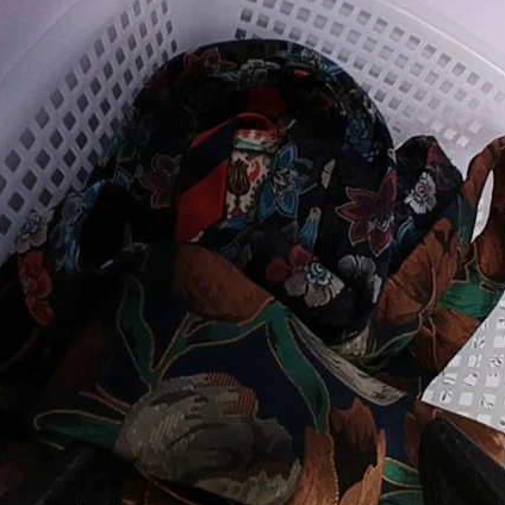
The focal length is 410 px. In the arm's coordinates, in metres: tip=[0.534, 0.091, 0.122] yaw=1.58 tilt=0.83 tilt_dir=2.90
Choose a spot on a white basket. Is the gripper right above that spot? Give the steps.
White basket: at (27, 148)
Where the gripper would land: (268, 439)
Error right in the image ≈ -0.088 m
Error up in the image ≈ 0.095 m
Image right, in the arm's axes = (cos(yaw), sin(yaw)) = (cos(1.58), sin(1.58)) = (-0.009, 1.000)
Image up, in the arm's axes = (-sin(yaw), cos(yaw)) = (-1.000, -0.009)
Move = error right · image right + error up · image up = -0.088 · (-0.009, 1.000) + 0.095 · (-1.000, -0.009) = (-0.094, -0.089) m
Target = tip + move = (0.534, 0.091) + (-0.094, -0.089) = (0.440, 0.002) m
Length of the move = √((-0.094)² + (-0.089)²) = 0.129 m
Lined up (within 0.02 m)? 0.129 ≥ 0.02, so no
